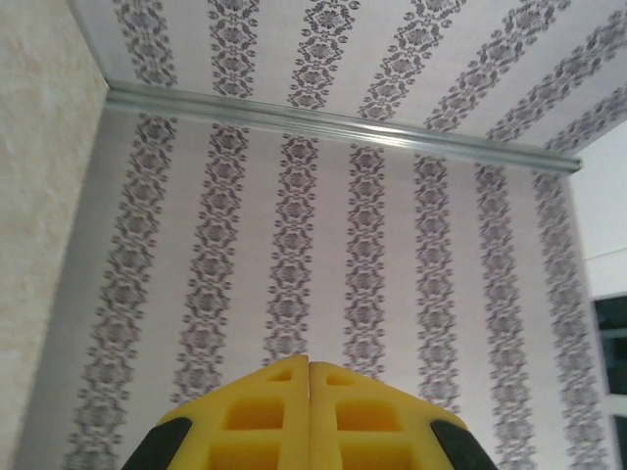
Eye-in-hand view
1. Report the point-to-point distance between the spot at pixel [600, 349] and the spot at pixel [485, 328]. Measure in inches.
Approx. 9.3 inches
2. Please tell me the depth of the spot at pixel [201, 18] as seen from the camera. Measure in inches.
Approx. 21.7 inches
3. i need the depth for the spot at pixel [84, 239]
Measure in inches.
Approx. 24.6 inches
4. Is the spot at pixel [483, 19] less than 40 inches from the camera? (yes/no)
Yes
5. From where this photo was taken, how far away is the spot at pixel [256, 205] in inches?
Approx. 27.4 inches
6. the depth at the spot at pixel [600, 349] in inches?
Approx. 28.6 inches
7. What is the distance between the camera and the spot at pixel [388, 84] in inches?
Approx. 25.9 inches
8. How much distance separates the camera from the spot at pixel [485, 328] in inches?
Approx. 27.7 inches
